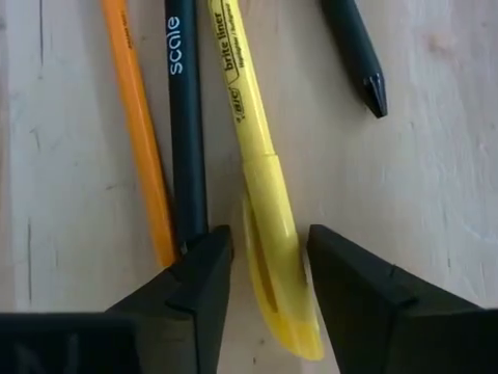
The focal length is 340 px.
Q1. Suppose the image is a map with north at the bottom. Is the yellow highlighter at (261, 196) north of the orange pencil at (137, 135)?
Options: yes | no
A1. yes

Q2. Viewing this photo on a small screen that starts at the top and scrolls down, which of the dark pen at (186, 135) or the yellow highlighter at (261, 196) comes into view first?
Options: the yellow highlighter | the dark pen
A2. the dark pen

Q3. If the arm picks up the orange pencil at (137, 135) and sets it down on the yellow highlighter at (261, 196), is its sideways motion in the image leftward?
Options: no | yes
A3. no

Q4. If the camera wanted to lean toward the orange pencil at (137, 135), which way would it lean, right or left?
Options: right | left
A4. left

